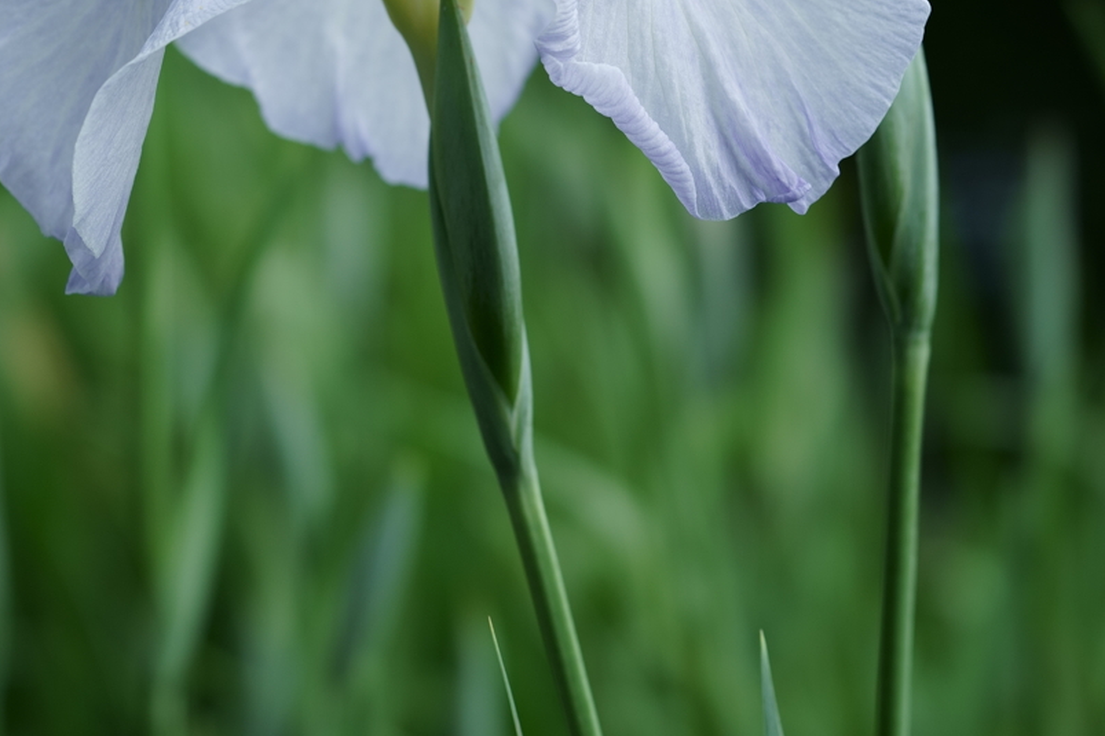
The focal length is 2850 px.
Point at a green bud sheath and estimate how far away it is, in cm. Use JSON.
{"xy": [903, 204], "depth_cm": 39.3}
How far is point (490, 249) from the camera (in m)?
0.365
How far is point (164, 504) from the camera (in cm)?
52.3
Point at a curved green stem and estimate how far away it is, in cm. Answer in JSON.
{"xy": [896, 669], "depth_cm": 38.3}
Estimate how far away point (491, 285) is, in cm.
36.7
